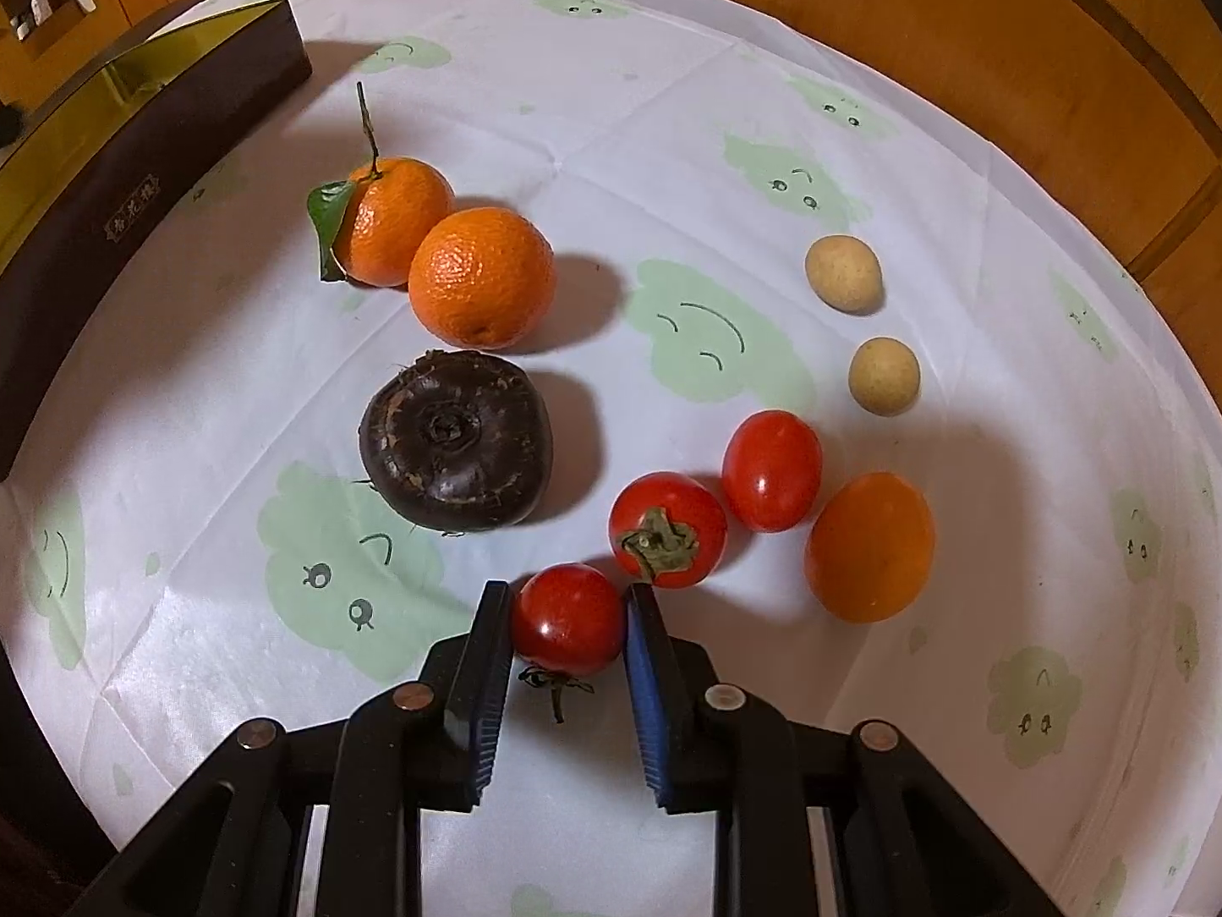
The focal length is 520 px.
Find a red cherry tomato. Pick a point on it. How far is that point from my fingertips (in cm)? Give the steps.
Where the fingertips would meet: pixel (570, 603), depth ~ 12.9 cm
Red cherry tomato: pixel (570, 611), depth ~ 10.6 cm
Forward = object depth - fingertip depth = 10.6 - 12.9 = -2.3 cm
Right of the fingertips ~ 0.0 cm
Down from the fingertips ~ -0.5 cm
Distance = sqrt(forward**2 + right**2 + down**2) = sqrt((-2.3)**2 + 0.0**2 + (-0.5)**2) = 2.4 cm
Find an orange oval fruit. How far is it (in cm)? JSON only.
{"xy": [391, 210], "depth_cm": 12.8}
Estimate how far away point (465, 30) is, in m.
0.22
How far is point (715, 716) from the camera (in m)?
0.07
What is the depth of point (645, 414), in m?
0.14
